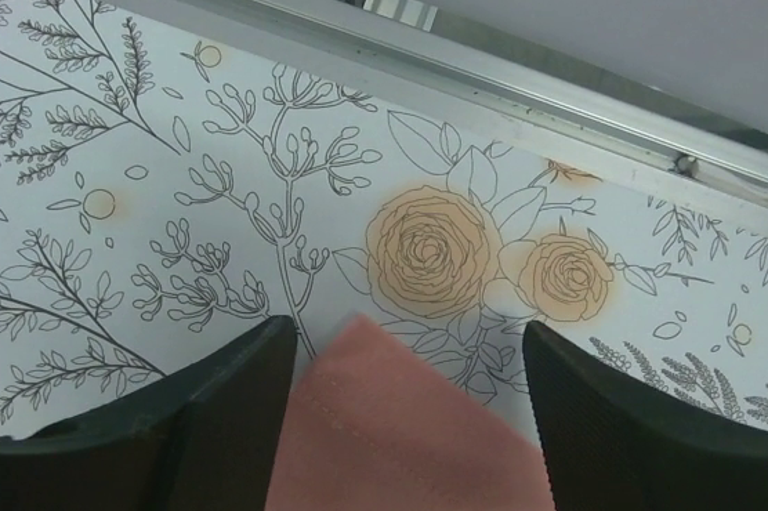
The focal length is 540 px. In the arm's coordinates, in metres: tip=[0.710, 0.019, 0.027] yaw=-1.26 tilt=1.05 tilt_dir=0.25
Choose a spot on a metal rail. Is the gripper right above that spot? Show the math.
Metal rail: at (529, 83)
Going straight down, the gripper lands at: (403, 331)
Error right in the image: about 0.042 m
Error up in the image: about 0.081 m
Image right, in the arm's axes = (cos(yaw), sin(yaw)) = (cos(-1.26), sin(-1.26)) = (0.306, -0.952)
Image up, in the arm's axes = (-sin(yaw), cos(yaw)) = (0.952, 0.306)
Move = error right * image right + error up * image up = 0.042 * (0.306, -0.952) + 0.081 * (0.952, 0.306) = (0.090, -0.015) m
Target = tip + move = (0.710, 0.019) + (0.090, -0.015) = (0.800, 0.004) m
Length of the move = sqrt(0.090^2 + (-0.015)^2) = 0.091 m
Lined up (within 0.02 m)? 0.091 >= 0.02, so no
